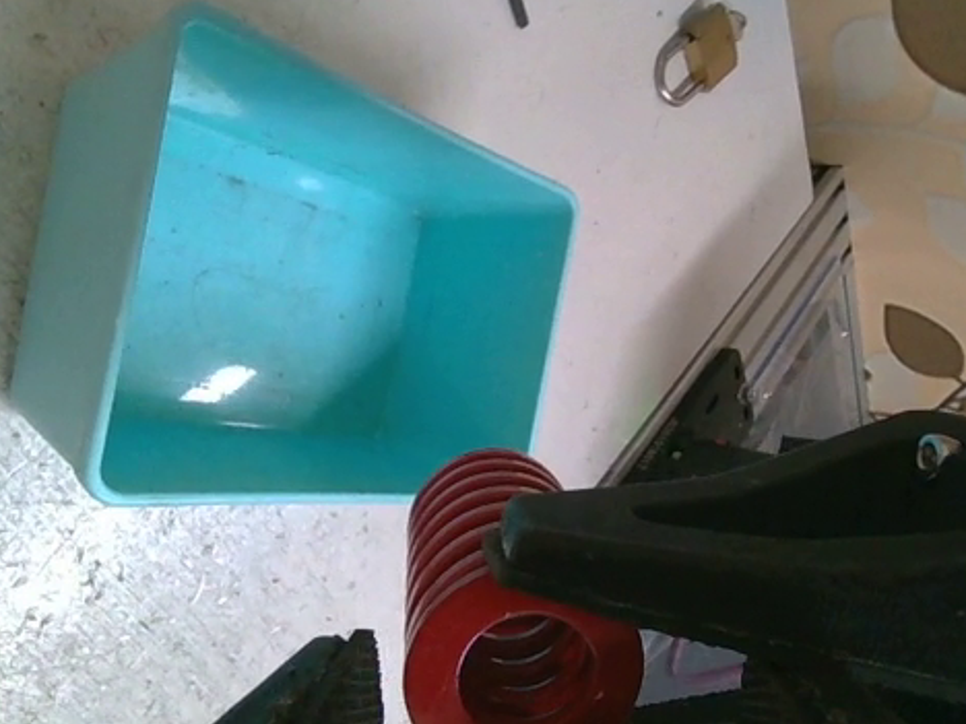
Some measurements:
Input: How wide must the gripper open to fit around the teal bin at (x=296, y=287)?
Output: Around 10.7 centimetres, I'd say.
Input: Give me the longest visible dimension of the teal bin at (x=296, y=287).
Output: Roughly 15.0 centimetres at its longest.
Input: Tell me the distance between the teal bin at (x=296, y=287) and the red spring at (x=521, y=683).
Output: Estimated: 21.2 centimetres.
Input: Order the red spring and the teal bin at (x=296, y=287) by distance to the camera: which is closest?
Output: That's the red spring.
